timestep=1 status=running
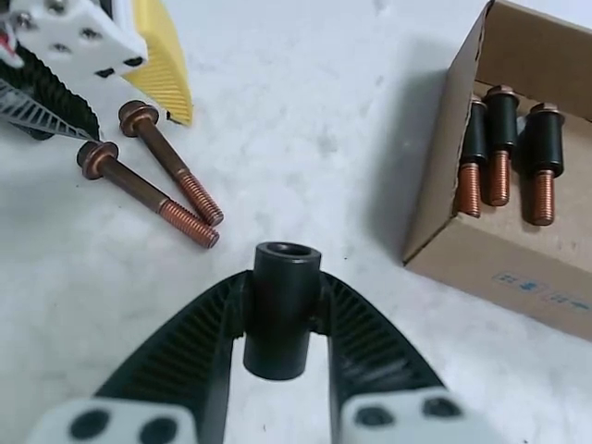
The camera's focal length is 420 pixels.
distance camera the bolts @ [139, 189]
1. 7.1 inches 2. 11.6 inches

1.

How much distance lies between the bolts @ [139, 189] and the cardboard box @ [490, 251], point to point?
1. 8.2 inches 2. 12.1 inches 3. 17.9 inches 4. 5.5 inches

4.

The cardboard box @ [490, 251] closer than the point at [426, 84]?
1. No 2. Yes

2.

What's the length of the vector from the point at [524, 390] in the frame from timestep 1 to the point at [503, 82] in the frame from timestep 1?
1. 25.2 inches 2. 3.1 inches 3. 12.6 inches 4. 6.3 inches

4.

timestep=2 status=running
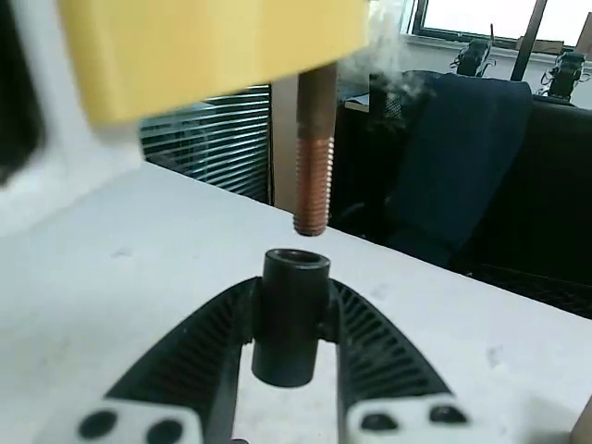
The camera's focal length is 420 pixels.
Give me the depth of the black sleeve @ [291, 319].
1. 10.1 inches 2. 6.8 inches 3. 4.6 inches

3.

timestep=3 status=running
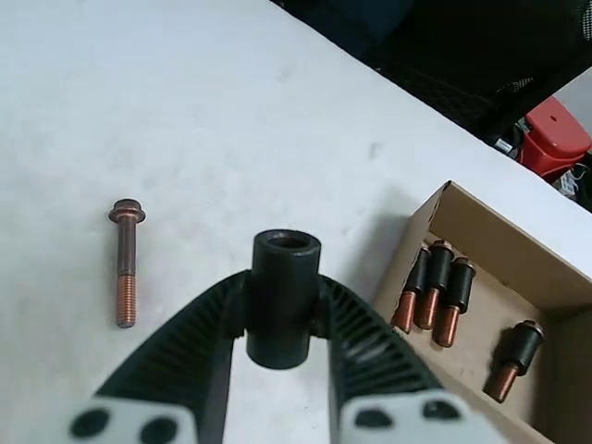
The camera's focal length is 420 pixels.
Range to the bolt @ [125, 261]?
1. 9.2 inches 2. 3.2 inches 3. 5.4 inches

1.

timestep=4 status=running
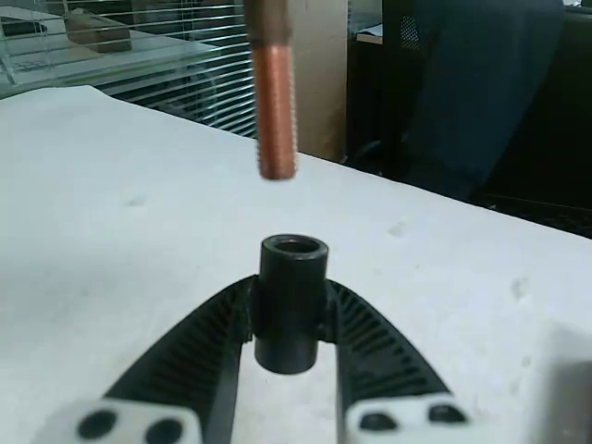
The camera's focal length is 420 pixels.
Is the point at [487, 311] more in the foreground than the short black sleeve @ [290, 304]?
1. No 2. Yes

1.

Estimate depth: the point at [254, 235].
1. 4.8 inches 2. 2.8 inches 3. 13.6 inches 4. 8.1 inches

3.

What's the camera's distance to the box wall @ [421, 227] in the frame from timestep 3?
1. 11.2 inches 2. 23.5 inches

1.

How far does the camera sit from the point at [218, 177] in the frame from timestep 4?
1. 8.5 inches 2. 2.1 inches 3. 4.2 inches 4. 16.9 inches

4.

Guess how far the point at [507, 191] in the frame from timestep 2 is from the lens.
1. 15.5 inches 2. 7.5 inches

1.

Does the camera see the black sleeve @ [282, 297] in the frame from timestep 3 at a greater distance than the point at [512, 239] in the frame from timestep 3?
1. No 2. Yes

1.

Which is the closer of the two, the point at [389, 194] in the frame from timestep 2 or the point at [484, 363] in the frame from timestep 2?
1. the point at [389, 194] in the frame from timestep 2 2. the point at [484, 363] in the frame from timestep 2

2.

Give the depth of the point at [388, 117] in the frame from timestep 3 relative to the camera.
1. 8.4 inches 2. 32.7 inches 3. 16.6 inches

3.

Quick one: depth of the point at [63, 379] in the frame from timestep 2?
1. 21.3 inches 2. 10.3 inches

2.

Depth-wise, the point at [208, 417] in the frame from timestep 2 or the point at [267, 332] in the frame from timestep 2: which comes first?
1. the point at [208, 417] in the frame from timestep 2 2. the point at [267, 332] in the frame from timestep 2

1.

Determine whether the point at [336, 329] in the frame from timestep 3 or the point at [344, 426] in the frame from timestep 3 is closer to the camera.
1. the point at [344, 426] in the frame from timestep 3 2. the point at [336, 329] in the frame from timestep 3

1.

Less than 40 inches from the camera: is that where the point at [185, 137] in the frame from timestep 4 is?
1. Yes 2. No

1.

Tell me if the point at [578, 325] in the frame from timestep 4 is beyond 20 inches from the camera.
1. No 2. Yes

1.

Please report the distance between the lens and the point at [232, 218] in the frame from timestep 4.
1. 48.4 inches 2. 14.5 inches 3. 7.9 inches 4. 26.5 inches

2.

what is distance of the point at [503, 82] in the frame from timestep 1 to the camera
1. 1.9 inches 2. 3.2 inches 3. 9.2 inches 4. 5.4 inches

3.

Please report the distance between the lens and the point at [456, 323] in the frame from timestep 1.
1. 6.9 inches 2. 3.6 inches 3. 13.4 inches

1.

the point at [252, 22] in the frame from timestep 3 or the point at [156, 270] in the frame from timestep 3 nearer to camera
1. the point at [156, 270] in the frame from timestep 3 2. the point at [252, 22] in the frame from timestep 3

1.

